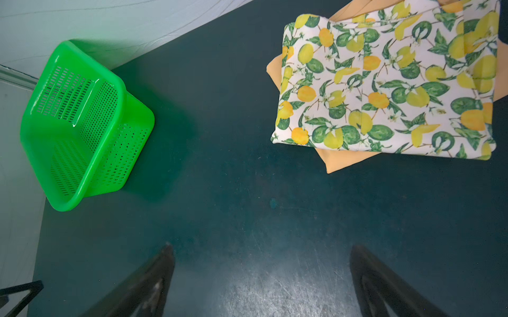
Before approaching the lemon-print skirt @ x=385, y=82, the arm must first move 15.7 cm right and 6.2 cm up.
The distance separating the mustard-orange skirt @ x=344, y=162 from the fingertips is 18.9 cm.
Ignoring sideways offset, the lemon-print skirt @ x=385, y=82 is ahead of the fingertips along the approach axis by 16.9 cm.
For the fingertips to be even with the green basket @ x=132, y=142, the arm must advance 29.0 cm.
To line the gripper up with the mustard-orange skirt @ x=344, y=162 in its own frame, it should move 11.6 cm right and 2.9 cm down.
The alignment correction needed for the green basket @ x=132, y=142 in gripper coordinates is 26.6 cm left and 6.2 cm down.
